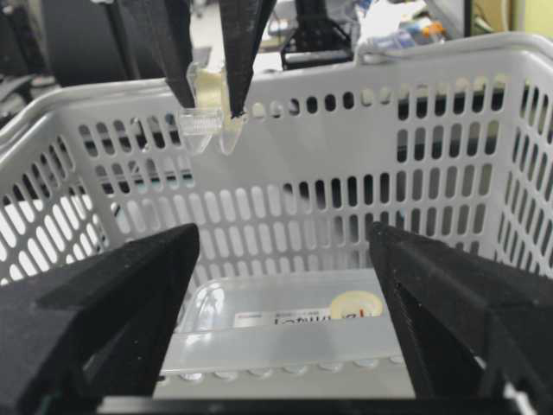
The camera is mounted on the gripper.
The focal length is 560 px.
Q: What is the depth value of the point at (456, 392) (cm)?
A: 11.1 centimetres
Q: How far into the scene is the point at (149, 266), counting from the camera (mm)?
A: 119 millimetres
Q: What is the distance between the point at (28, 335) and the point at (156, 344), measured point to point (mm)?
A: 52 millimetres
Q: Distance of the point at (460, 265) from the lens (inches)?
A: 4.3 inches
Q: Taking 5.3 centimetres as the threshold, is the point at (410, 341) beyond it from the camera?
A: yes
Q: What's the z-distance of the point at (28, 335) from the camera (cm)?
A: 8.0 centimetres
